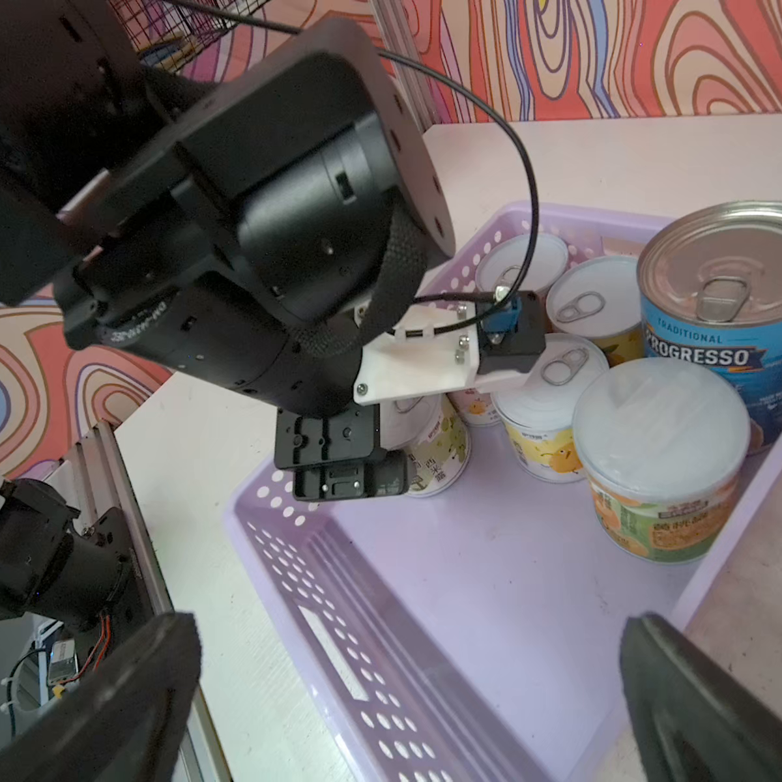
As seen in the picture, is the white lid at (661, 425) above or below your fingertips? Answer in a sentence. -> In the picture, the white lid at (661, 425) is above the fingertips.
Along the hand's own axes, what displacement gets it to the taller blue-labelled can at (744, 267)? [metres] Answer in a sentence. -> Using the gripper's own axes, the move from the fingertips to the taller blue-labelled can at (744, 267) is 0.165 metres right, 0.041 metres up and 0.164 metres forward.
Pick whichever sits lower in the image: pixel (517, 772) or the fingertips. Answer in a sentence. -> In the image, pixel (517, 772) appears lower than the fingertips.
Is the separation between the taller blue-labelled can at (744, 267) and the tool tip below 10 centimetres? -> no
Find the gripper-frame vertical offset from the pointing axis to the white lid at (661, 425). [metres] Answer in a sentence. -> The up/down offset of the white lid at (661, 425) from the tool axis, in the end effector's frame, is 0.023 metres down.
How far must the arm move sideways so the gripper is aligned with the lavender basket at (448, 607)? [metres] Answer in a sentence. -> The lateral move that lines the hand up with the lavender basket at (448, 607) is 0.019 metres right.
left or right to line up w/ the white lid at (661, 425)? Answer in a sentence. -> In this image, the white lid at (661, 425) sits on the gripper's right.
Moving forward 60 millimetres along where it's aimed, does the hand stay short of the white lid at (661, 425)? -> yes
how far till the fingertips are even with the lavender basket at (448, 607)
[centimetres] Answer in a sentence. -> Only counting the approach direction, the lavender basket at (448, 607) is forward of the fingertip plane by 13.8 centimetres.
